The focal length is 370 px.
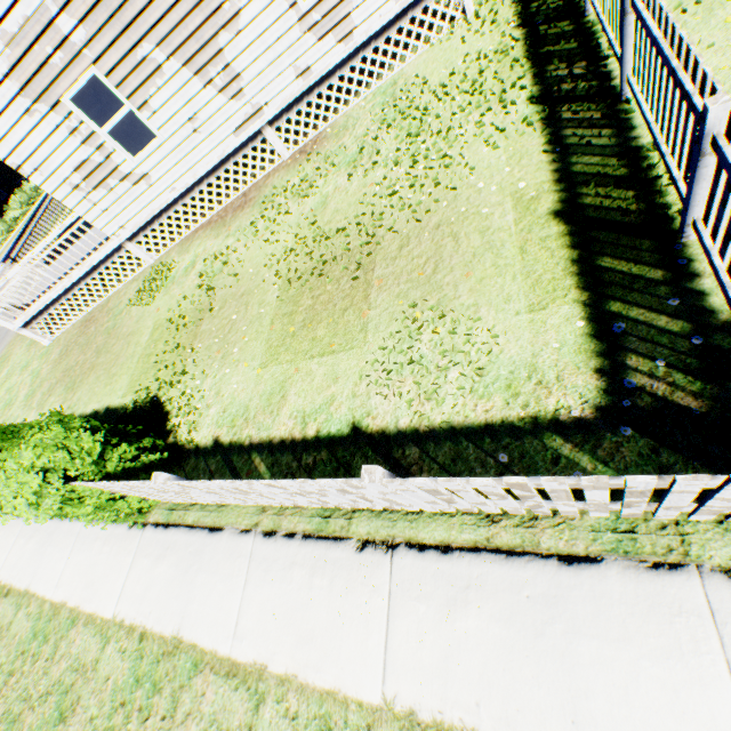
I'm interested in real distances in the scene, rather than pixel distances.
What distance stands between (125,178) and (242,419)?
7454mm

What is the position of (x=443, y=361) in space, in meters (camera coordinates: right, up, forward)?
(0.90, 0.05, 4.20)

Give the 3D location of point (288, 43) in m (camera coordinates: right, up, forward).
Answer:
(-1.59, 6.64, 7.55)

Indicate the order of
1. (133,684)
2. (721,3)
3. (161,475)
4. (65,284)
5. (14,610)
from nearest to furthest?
(161,475), (133,684), (721,3), (14,610), (65,284)

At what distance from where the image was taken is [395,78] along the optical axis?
824 centimetres

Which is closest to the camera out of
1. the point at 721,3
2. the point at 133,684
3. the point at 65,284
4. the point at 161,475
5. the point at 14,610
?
the point at 161,475

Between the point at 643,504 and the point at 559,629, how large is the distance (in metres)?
1.13

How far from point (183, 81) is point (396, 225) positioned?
19.8 ft

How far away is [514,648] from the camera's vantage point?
8.73ft

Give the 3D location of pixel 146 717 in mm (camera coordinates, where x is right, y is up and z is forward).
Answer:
(-2322, -3741, 3881)

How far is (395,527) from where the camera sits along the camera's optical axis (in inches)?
137

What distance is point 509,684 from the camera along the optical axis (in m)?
2.58

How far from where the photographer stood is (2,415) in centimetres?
1112

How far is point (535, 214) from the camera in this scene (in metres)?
4.51

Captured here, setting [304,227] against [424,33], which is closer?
[304,227]

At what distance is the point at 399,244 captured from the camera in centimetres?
553

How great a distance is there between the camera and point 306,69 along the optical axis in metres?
7.93

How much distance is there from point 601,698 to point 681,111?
15.1 ft

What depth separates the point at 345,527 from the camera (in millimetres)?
3746

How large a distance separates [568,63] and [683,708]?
7.48 metres

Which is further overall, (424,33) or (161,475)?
(424,33)

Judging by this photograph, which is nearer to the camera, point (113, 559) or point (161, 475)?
point (161, 475)

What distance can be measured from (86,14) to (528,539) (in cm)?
1076
